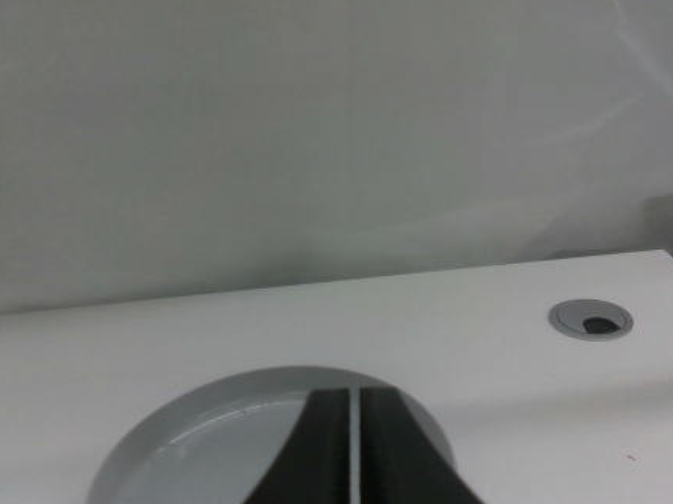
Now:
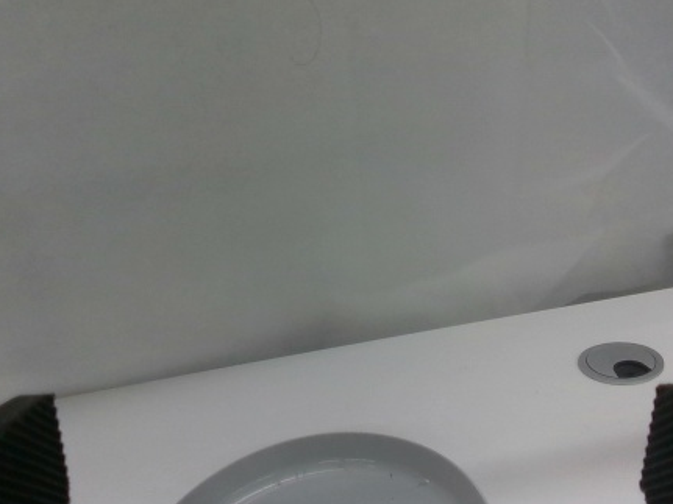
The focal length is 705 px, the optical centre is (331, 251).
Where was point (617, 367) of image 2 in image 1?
[587, 323]
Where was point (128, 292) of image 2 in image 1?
[100, 210]
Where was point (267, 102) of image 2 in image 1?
[259, 23]
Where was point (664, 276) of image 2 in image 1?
[640, 239]
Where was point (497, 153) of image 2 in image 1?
[489, 100]
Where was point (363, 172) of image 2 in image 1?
[351, 107]
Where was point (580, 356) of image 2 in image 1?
[551, 310]
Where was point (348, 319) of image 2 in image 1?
[324, 256]
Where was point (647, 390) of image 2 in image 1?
[614, 348]
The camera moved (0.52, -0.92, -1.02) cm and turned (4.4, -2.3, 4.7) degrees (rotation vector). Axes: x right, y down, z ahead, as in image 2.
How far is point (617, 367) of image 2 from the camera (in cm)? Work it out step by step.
In image 1: (587, 323)
Lens distortion: small
Corrected for the turn = (587, 323) rotated by (-4.4, 2.3, -4.7) degrees = (630, 357)
Disparity in x = 630 - 617 = 13 px
Pixels from centre = 630 - 331 = 299 px
Depth = (focal length * move right - pixels from centre * move ahead) / disparity = (705 * 0.52 - 299 * (-1.02)) / 13 = (366.6 - (-304.98)) / 13 = 671.58 / 13 = 51.7 cm
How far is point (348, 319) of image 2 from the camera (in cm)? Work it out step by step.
In image 1: (324, 256)
Lens distortion: small
Corrected for the turn = (324, 256) rotated by (-4.4, 2.3, -4.7) degrees = (355, 310)
Disparity in y = 310 - 319 = -9 px, too small to triangulate
Depth by eye ≈ 63.6 cm
